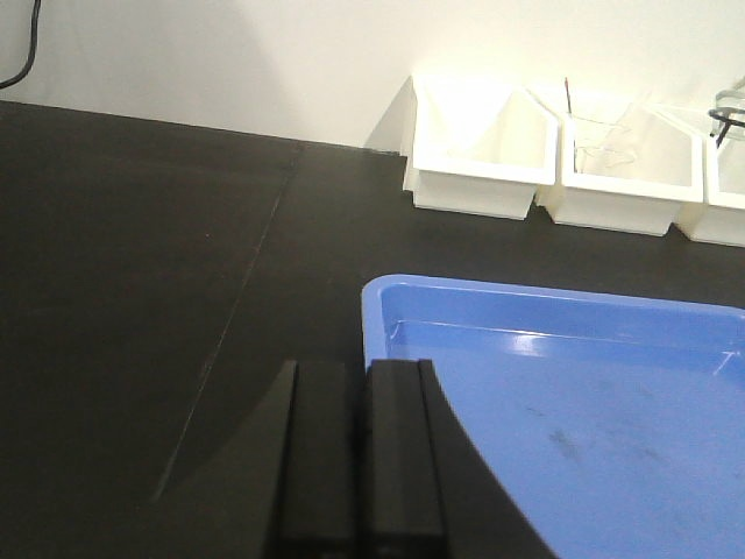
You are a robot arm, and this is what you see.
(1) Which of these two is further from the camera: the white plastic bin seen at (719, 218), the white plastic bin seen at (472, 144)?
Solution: The white plastic bin seen at (472, 144), I'd say.
